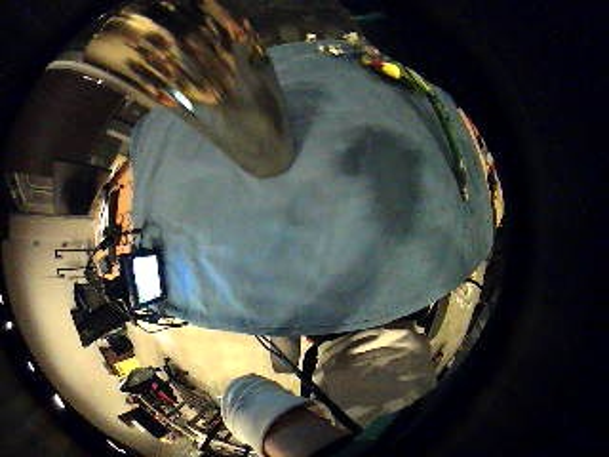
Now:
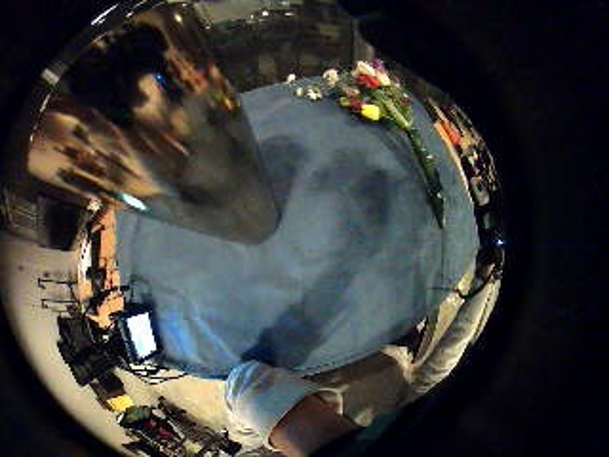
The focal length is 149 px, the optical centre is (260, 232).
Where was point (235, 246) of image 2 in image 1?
[248, 182]
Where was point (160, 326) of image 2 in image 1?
[167, 270]
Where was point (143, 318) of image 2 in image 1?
[150, 261]
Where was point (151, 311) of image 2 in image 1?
[159, 254]
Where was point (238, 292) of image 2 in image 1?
[248, 230]
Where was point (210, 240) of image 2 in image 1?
[223, 178]
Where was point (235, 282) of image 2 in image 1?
[245, 219]
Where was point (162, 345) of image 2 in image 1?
[167, 291]
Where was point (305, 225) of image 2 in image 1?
[325, 163]
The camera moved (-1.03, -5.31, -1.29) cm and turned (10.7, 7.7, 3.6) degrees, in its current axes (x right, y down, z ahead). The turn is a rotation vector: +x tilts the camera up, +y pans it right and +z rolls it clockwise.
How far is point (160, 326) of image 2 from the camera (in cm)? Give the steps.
Match in image 1: (167, 270)
Lens distortion: too large to triangulate
Depth by eye ≈ 21.6 cm
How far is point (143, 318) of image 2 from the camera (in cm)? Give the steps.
Match in image 1: (150, 261)
Lens distortion: too large to triangulate
Depth by eye ≈ 19.8 cm
